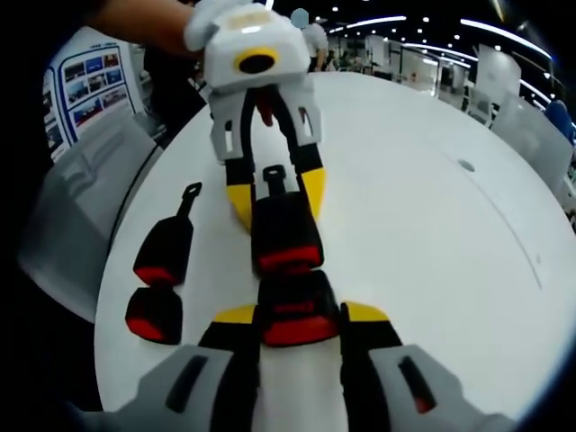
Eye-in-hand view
Of the spot at (329, 355) and the spot at (364, 79), nearest the camera position is the spot at (329, 355).
Relative to the camera, the spot at (366, 238) sits at a depth of 16.1 centimetres.
Measured from the camera, the spot at (360, 297) is 12.7 centimetres away.
In camera coordinates, the spot at (180, 355) has a depth of 4.8 centimetres.
The Euclidean distance from the spot at (180, 355) to the spot at (410, 275) measures 16.1 centimetres.
The spot at (442, 251) sits 13.9 centimetres from the camera.
